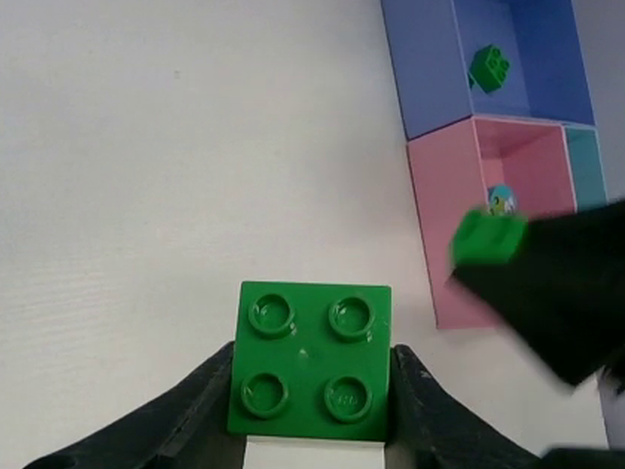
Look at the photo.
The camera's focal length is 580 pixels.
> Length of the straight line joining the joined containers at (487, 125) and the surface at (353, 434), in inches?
Approx. 16.6 inches
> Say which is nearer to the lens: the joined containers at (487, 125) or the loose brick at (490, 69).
The joined containers
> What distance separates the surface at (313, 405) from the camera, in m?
Approx. 0.111 meters
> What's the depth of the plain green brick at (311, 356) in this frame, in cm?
Approx. 11.5 centimeters
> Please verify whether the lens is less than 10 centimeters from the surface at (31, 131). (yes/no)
No
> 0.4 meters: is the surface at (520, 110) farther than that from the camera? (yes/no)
Yes
